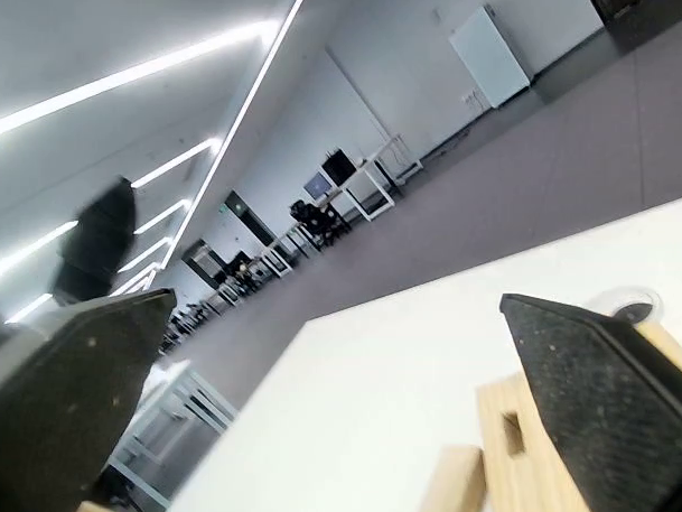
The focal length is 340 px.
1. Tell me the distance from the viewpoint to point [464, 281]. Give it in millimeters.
About 476 mm.
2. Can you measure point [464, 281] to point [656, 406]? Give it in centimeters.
About 45 cm.
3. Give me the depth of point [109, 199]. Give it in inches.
About 8 in.
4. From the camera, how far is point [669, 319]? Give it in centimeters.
About 23 cm.
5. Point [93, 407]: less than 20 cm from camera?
Yes.
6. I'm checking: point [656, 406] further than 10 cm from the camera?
No.
